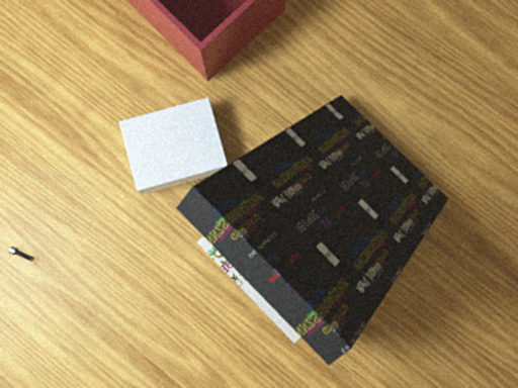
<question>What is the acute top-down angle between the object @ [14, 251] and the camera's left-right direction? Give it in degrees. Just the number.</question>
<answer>24</answer>
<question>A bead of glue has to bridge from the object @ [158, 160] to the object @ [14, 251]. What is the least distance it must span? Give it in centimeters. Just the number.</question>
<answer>11.7</answer>
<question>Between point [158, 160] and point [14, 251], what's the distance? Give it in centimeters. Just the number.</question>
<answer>16.2</answer>
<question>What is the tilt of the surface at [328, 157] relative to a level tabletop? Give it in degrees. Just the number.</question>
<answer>48</answer>
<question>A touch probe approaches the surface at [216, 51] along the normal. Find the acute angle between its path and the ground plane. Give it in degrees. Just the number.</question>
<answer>0</answer>
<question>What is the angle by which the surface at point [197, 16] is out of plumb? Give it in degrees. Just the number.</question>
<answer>90</answer>
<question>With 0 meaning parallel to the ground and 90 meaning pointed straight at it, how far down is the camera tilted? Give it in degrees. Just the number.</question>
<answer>82</answer>
